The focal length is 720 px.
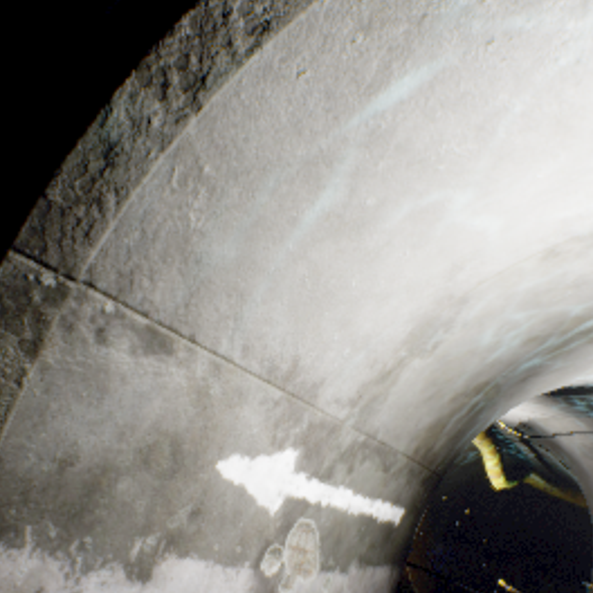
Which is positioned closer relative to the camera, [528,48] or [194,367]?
[528,48]

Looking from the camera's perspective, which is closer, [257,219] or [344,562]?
[257,219]

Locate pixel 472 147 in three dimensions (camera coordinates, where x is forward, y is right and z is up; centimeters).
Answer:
(322, 76, 61)

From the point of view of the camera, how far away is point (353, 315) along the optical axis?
12.4ft

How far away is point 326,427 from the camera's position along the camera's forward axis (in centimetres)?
420

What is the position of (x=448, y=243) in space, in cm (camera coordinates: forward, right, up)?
(379, 78, 25)

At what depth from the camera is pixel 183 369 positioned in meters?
3.00

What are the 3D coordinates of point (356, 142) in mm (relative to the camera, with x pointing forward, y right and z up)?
(2918, 230, 574)

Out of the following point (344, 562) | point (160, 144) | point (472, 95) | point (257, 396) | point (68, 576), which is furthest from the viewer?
point (344, 562)

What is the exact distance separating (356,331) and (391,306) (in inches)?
9.8

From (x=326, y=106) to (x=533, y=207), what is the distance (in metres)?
1.54

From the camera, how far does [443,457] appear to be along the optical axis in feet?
20.5

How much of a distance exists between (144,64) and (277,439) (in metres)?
2.29

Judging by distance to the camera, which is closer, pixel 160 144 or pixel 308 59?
pixel 160 144

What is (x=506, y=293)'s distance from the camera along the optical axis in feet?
14.8

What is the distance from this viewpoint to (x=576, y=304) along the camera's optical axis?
498 centimetres

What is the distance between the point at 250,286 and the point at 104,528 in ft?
3.86

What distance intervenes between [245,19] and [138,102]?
359 mm

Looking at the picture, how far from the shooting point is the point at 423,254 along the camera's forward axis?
3764 millimetres

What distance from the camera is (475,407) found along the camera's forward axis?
5.97 metres

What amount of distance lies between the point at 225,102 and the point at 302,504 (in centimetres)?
259

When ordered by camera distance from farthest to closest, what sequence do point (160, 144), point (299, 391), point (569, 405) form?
point (569, 405), point (299, 391), point (160, 144)

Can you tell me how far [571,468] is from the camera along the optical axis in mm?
11566
